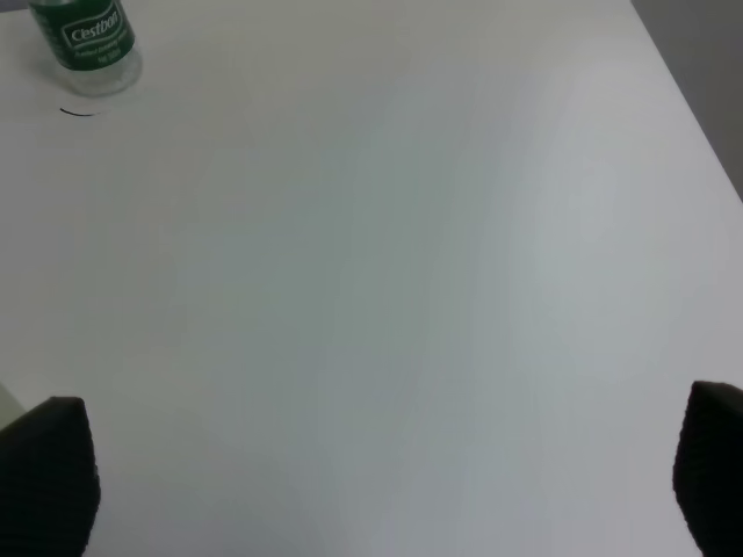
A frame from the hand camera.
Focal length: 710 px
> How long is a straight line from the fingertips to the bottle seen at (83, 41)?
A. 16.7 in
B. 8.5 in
A.
